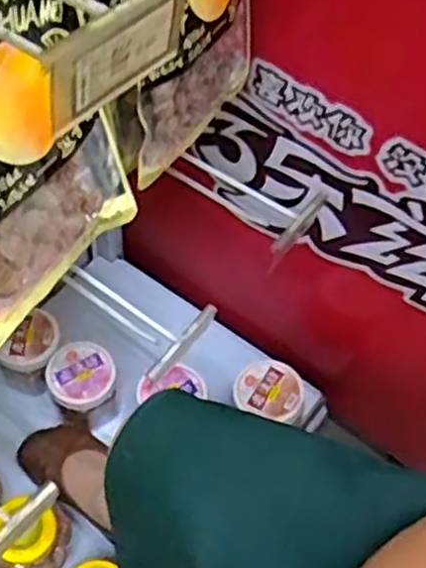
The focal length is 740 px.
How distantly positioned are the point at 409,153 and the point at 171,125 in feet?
0.78

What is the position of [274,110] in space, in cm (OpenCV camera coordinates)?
(6.3, -17.9, 76.9)

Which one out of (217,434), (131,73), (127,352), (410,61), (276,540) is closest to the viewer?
(131,73)

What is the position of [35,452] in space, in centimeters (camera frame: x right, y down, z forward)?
(-23.7, 22.5, 97.0)

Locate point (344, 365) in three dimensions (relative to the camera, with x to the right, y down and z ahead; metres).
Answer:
(0.182, 0.113, 1.040)

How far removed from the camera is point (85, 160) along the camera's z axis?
1.734ft

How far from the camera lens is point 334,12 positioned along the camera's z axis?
2.154 feet

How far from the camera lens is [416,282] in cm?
80.2

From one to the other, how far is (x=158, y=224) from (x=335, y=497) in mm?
760

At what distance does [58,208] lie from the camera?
51.5 cm

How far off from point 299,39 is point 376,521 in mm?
443

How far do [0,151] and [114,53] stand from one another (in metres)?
0.16

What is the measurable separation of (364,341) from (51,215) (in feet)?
1.89

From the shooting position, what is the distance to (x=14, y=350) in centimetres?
96.9

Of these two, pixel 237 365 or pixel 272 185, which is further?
pixel 237 365

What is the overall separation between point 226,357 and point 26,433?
12.19 inches

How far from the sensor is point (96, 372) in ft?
3.14

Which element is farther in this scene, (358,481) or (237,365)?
(237,365)

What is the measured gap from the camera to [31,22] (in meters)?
0.43

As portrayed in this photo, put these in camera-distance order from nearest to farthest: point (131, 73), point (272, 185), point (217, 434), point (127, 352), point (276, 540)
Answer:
point (131, 73) < point (276, 540) < point (217, 434) < point (272, 185) < point (127, 352)

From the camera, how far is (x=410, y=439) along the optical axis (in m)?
1.00

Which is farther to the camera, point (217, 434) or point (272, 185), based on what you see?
point (272, 185)

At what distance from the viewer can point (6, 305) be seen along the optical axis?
521mm
